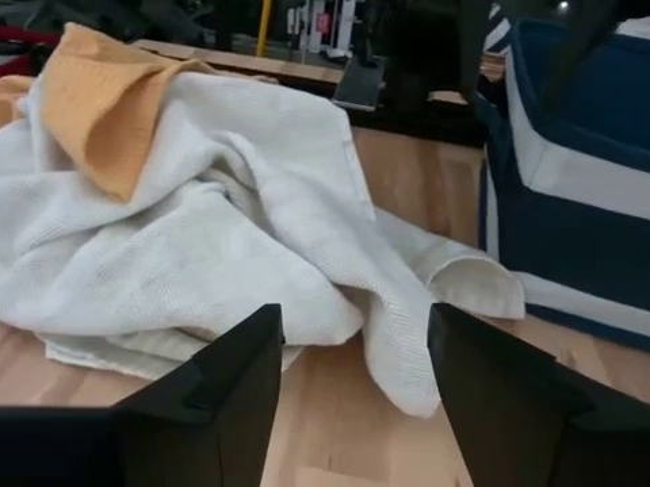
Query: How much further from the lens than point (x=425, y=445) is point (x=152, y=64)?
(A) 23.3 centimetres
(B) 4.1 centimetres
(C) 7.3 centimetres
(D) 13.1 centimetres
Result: (C) 7.3 centimetres
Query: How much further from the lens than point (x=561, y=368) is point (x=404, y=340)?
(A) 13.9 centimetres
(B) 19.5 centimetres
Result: (A) 13.9 centimetres
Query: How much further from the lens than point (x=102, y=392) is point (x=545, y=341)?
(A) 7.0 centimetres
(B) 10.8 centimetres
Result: (A) 7.0 centimetres
